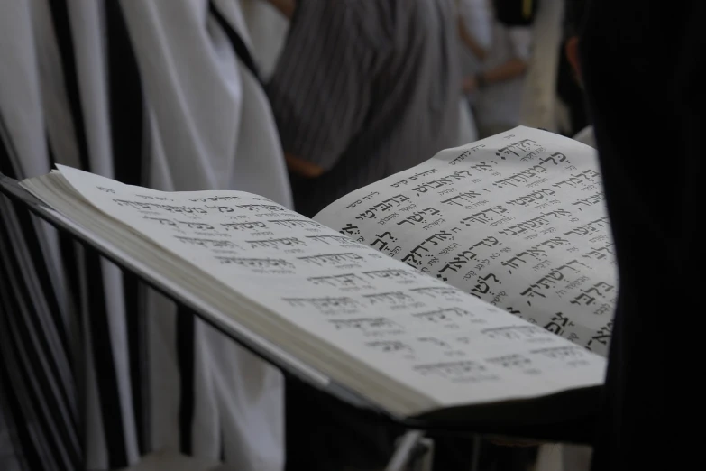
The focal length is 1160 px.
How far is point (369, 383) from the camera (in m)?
0.688
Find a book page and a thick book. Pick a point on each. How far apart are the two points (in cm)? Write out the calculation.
Book page: at (349, 293), depth ≈ 75.1 cm
Thick book: at (399, 276), depth ≈ 78.4 cm
Gap across the image ≈ 3.6 cm
Depth gap = 78.4 − 75.1 = 3.3 cm
Distance = √(gap across the image² + depth gap²) = √(3.6² + 3.3²) = 4.9 cm
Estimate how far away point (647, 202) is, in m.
0.676
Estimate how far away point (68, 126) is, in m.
1.175
